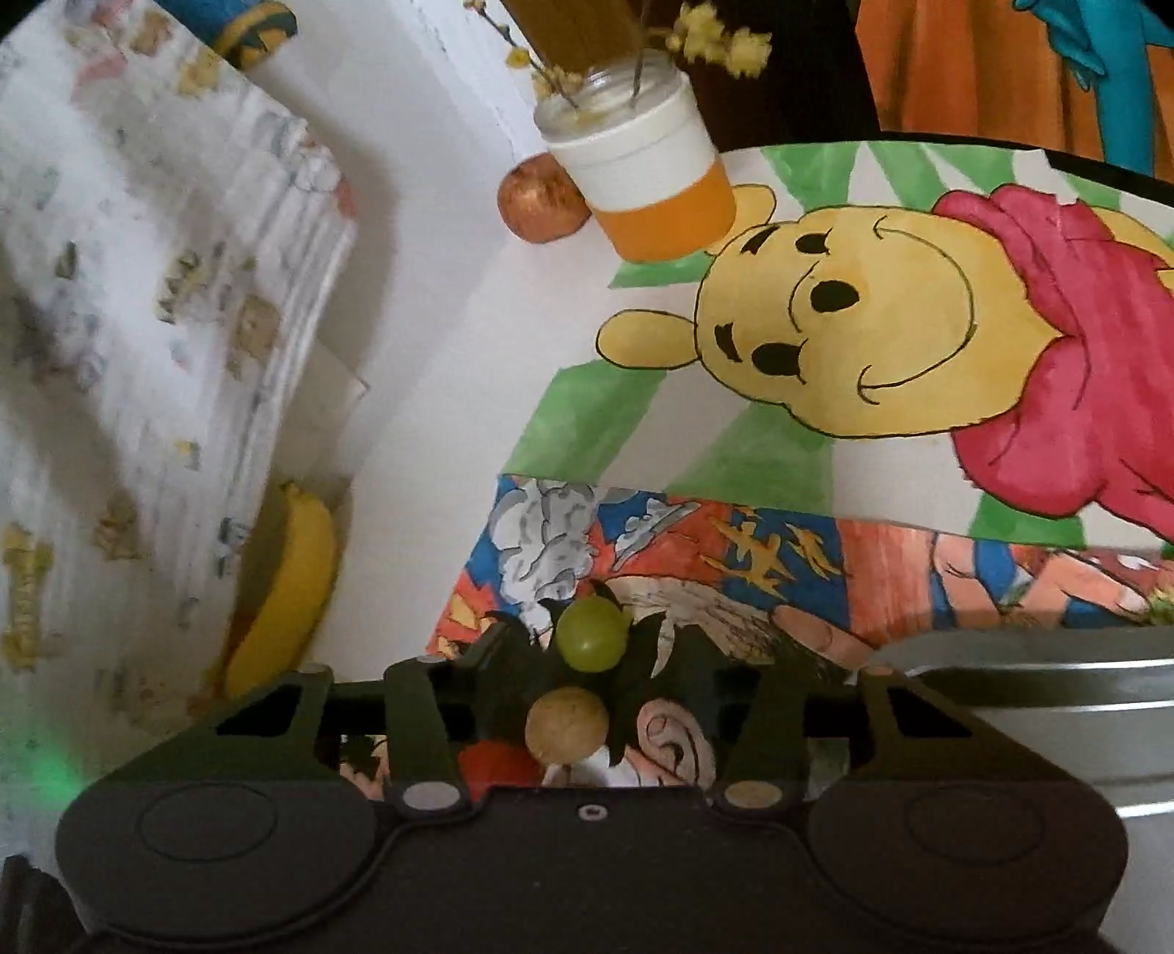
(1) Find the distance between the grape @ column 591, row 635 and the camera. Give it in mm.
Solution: 182 mm
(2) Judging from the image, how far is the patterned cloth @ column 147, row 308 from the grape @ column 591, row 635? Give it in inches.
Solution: 10 in
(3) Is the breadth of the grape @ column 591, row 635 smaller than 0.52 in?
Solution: No
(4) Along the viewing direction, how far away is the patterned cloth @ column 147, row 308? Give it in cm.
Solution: 18 cm
